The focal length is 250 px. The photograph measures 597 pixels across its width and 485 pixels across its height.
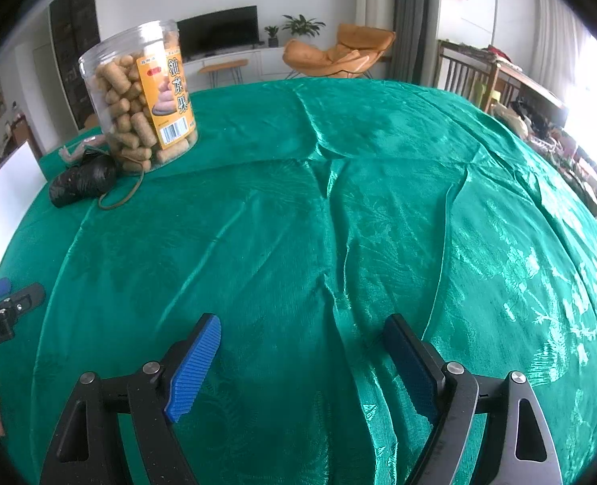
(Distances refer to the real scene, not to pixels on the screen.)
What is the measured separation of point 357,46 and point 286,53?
625 mm

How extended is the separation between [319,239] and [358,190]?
2.33 inches

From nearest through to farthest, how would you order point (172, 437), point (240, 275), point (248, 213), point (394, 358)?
point (172, 437) < point (394, 358) < point (240, 275) < point (248, 213)

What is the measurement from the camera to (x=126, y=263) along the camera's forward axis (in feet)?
0.474

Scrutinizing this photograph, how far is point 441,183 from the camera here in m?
0.192

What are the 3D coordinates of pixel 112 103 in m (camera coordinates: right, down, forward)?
(-0.179, -0.137, 0.159)

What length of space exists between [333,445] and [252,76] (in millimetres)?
2835

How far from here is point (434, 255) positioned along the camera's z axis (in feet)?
0.465

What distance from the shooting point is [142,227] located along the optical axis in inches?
6.56

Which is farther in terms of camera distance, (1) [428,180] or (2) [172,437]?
(1) [428,180]

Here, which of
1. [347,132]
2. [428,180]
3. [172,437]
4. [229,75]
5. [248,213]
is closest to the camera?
[172,437]

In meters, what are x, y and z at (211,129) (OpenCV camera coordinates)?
(-0.109, -0.143, 0.273)

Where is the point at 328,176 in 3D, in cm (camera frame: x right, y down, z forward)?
(2.4, -5.4, 19.6)

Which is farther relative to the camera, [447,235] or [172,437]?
[447,235]

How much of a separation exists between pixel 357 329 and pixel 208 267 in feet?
0.301

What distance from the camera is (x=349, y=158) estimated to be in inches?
8.43

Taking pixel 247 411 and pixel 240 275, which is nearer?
pixel 247 411

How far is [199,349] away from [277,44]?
293.2 centimetres

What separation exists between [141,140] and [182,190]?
82 millimetres

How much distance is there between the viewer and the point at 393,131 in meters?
0.259

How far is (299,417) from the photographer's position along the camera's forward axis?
0.088 metres

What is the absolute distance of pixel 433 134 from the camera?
0.264 metres

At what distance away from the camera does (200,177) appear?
20.3 cm
